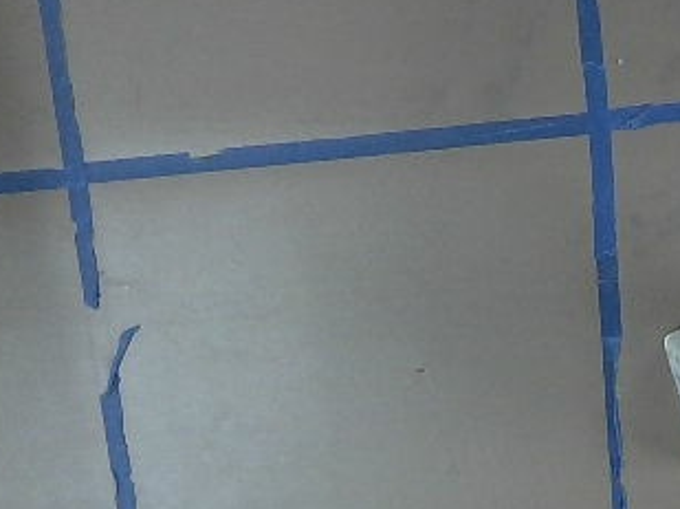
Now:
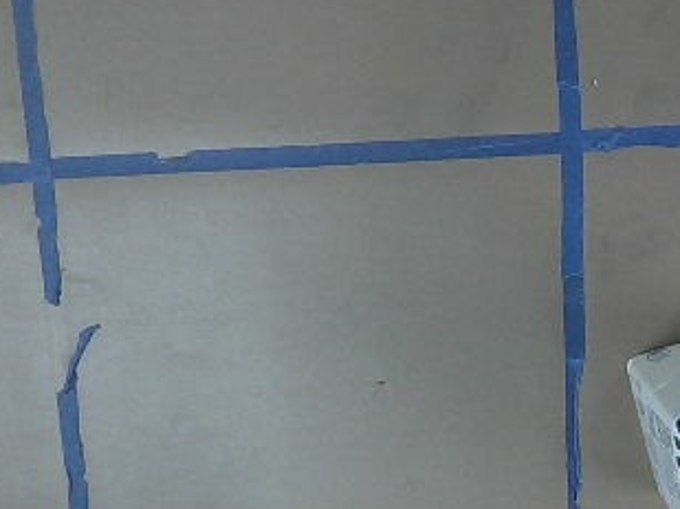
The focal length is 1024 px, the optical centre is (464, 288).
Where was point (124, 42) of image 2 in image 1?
[152, 45]
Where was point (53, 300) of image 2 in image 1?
[93, 304]
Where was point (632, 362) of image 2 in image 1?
[669, 338]
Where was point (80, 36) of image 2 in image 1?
[108, 41]
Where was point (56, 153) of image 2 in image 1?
[89, 157]
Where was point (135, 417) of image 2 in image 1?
[178, 416]
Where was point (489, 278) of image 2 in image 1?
[523, 262]
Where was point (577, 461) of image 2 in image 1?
[618, 440]
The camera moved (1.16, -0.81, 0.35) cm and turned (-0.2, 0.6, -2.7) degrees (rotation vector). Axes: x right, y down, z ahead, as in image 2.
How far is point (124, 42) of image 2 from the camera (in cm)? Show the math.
Match in image 1: (152, 45)
Lens distortion: small
Without the rotation = (152, 45) rotated by (0.2, -0.6, 2.7) degrees = (152, 26)
Shift in x = 152 - 124 = 28 px
Pixels from centre = 152 - 464 = -312 px
Depth = (focal length × move right - pixels from centre × move ahead) / shift = (1024 × 1.16 - (-312) × 0.35) / 28 = (1187.84 - (-109.2)) / 28 = 1297.04 / 28 = 46.3 cm
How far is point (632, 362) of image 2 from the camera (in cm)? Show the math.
Match in image 1: (669, 338)
Lens distortion: small
Without the rotation = (669, 338) rotated by (0.2, -0.6, 2.7) degrees = (655, 344)
Shift in x = 655 - 632 = 23 px
Pixels from centre = 655 - 464 = 191 px
Depth = (focal length × move right - pixels from centre × move ahead) / shift = (1024 × 1.16 - 191 × 0.35) / 23 = (1187.84 - 66.85) / 23 = 1120.99 / 23 = 48.7 cm
